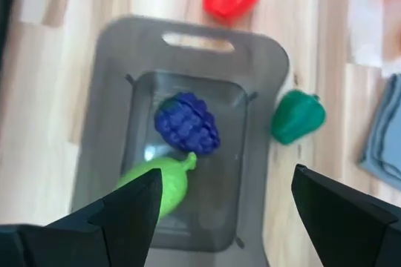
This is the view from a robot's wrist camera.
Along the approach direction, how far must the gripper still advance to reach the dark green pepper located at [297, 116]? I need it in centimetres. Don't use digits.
eleven centimetres

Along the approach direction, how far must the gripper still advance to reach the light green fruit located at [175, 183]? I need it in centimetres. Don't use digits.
seven centimetres

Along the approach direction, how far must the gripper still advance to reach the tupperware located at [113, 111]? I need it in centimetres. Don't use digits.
fourteen centimetres

